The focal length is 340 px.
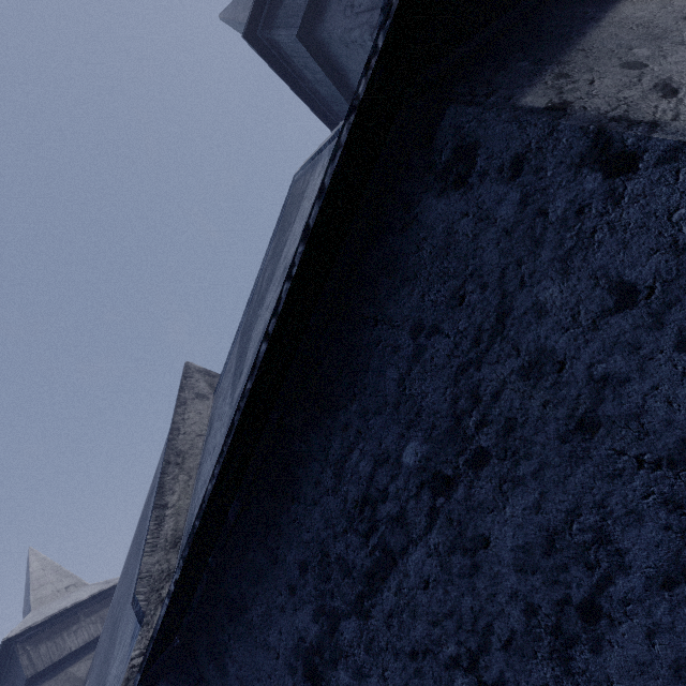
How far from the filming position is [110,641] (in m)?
7.48

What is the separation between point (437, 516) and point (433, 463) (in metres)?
0.37

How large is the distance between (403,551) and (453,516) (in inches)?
20.1

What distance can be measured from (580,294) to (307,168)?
5.12 metres

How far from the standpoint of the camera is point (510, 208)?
7.24 ft

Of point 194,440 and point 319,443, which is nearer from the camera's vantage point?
point 319,443

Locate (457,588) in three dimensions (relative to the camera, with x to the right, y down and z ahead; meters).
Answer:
(0.78, 1.68, 2.35)

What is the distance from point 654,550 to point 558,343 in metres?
1.18

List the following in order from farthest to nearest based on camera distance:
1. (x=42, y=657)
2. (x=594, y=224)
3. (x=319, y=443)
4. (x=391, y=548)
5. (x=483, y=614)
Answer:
(x=42, y=657) > (x=319, y=443) > (x=391, y=548) > (x=483, y=614) > (x=594, y=224)

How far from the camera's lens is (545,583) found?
2080mm

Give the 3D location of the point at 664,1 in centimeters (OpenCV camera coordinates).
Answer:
(274, -291, 292)

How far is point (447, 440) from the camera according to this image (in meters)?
2.39

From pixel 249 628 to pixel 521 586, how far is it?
269 centimetres

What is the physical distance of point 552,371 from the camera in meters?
2.07

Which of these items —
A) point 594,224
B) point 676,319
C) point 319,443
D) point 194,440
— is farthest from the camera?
point 194,440

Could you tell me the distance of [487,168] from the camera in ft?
7.49

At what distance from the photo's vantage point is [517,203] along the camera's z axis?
86.1 inches

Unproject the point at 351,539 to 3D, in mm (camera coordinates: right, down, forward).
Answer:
(65, 1596, 2783)

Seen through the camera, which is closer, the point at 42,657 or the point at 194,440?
the point at 194,440

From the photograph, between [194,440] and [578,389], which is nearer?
[578,389]

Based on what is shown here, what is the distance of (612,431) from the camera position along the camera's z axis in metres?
1.92

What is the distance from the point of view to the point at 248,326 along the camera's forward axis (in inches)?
255

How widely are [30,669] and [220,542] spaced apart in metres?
15.6
